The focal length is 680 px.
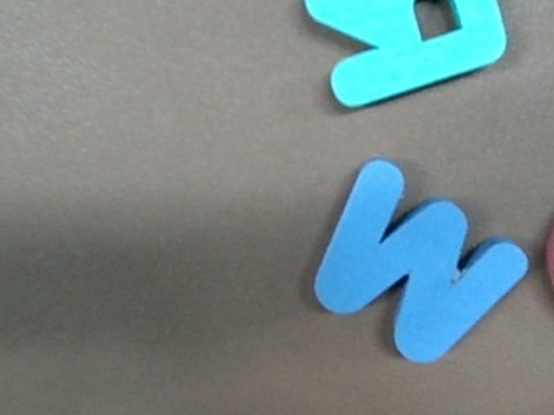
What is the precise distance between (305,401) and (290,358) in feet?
0.035

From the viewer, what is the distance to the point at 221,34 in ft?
0.459

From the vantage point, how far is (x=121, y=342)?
152mm

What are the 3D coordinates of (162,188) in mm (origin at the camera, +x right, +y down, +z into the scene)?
(-23, -4, 146)

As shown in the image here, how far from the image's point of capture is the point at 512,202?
0.135 m

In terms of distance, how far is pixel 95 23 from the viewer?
14.3 centimetres

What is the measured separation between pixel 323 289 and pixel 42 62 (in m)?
0.074

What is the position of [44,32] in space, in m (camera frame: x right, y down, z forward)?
(-0.046, -0.035, 0.145)

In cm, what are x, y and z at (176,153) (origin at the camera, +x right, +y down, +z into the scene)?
(-2.0, -1.1, 14.4)

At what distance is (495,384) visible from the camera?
0.141 meters

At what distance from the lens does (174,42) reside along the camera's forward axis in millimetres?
141

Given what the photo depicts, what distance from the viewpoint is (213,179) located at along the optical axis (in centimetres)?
14.4

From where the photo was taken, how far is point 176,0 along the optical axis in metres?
0.140

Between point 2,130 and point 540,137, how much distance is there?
0.111 m

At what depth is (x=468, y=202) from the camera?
5.38 inches

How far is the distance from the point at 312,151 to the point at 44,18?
2.36 inches

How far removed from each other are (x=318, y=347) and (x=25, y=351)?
6.5 cm
